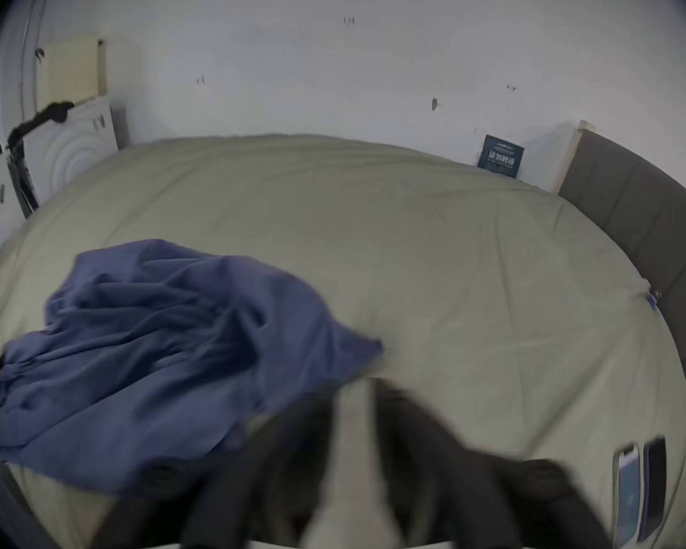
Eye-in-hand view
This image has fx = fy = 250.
Give the depth of the spot at pixel (x=460, y=208) relative to the camera.
42.9cm.

Please identify which of the spot at pixel (x=244, y=157) and the spot at pixel (x=516, y=452) is nearest the camera.
The spot at pixel (x=516, y=452).

Is the spot at pixel (x=512, y=396) nearer the camera than the spot at pixel (x=454, y=88) is? Answer yes or no.
Yes.

Which sits in front relative to the camera, the spot at pixel (x=248, y=136) or the spot at pixel (x=408, y=209)?
The spot at pixel (x=408, y=209).

